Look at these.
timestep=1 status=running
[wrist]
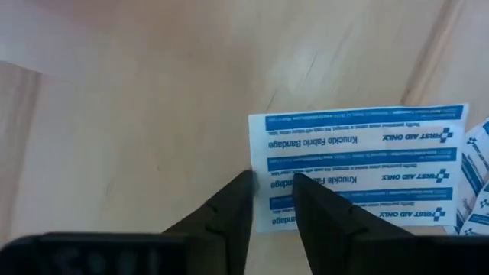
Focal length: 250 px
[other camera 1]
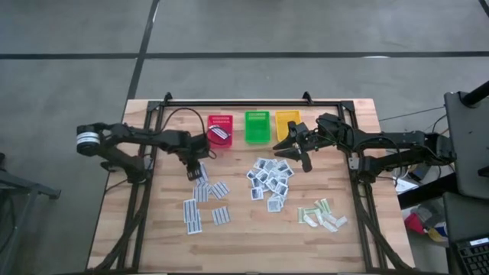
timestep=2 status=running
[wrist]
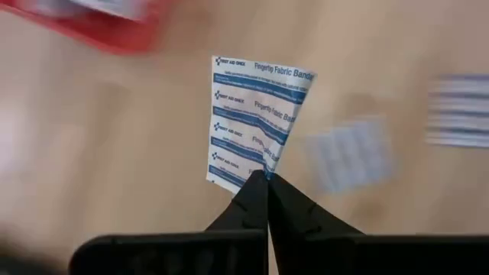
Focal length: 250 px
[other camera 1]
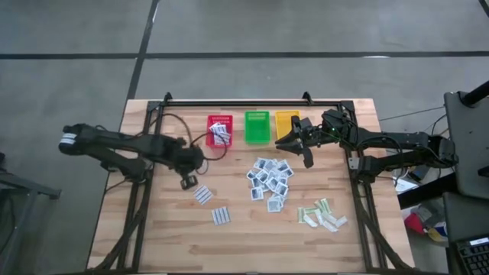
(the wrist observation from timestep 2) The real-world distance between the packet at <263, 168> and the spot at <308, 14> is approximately 0.18 m.
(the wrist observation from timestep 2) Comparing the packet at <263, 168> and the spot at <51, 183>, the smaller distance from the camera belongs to the packet at <263, 168>.
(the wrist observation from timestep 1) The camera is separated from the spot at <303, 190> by 0.08 m.
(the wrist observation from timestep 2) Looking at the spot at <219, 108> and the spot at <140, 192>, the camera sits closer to the spot at <219, 108>.
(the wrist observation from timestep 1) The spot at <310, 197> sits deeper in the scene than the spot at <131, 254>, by 0.04 m.
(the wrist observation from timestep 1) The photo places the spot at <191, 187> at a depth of 0.09 m.
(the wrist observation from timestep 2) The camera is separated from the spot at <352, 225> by 0.24 m.
